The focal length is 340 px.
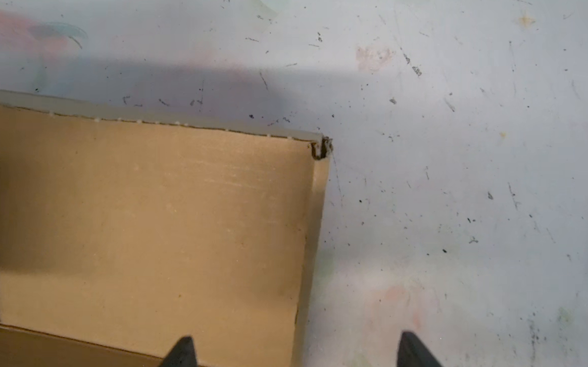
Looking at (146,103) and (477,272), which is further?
(146,103)

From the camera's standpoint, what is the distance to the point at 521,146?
246 mm

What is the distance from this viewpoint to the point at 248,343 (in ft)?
0.660

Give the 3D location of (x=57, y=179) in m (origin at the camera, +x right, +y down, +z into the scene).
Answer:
(-0.132, -0.002, 0.191)

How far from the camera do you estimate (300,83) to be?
0.866ft

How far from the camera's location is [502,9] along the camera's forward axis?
0.911 ft

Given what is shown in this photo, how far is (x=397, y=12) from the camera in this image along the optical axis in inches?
10.99

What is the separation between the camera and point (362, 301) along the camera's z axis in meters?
0.221

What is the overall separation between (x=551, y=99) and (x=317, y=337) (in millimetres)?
236

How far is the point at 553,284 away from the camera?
22.1 cm

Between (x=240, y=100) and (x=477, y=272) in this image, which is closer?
(x=477, y=272)

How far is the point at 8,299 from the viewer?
0.213m

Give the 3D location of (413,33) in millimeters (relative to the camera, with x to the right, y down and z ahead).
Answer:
(99, -116, 273)

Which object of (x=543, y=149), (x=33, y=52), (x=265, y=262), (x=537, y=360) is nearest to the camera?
(x=265, y=262)

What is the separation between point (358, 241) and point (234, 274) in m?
0.086

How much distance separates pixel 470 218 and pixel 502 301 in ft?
0.164

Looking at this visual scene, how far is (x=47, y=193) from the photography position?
0.635ft

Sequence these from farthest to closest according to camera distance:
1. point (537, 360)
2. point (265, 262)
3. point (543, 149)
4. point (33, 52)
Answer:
point (33, 52) > point (543, 149) > point (537, 360) > point (265, 262)

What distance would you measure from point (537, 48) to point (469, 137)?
99mm

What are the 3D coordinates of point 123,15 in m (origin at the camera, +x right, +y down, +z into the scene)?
(-0.149, -0.137, 0.287)

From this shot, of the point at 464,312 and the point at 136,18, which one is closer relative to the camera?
the point at 464,312

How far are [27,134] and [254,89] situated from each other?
147 millimetres

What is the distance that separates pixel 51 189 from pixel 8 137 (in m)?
0.035
